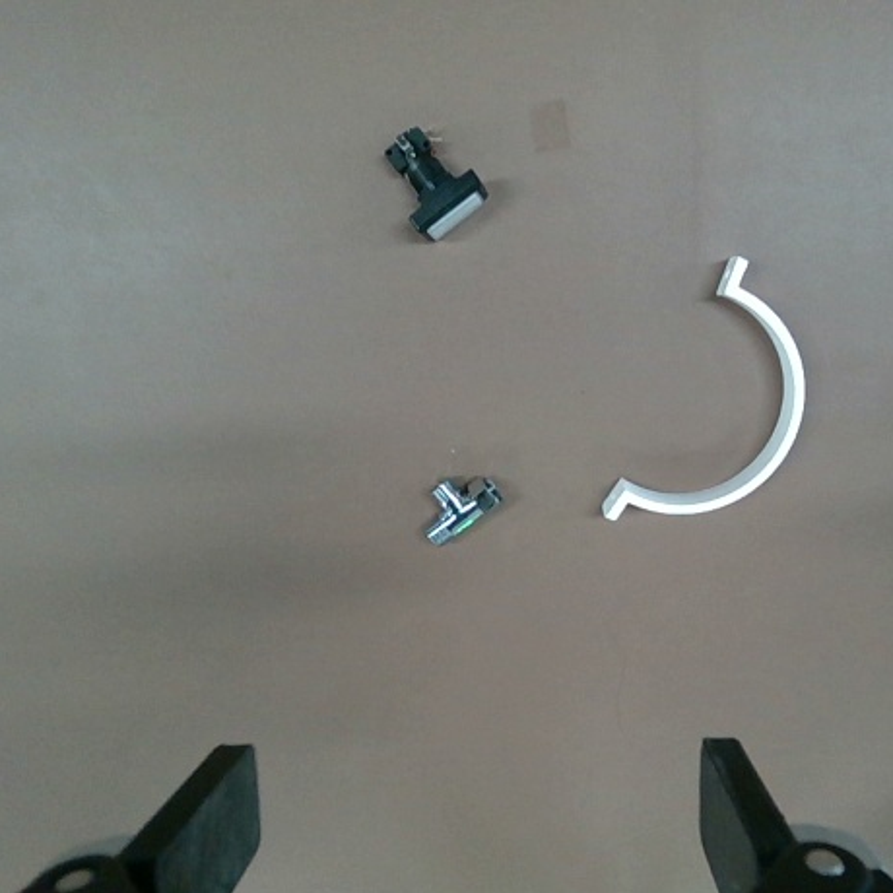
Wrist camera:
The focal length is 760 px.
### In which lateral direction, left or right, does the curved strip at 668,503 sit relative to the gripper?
It's right for the curved strip at 668,503.

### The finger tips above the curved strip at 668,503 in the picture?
No.

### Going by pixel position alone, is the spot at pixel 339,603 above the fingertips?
Yes.

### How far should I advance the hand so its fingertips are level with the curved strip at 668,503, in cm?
Roughly 36.6 centimetres.

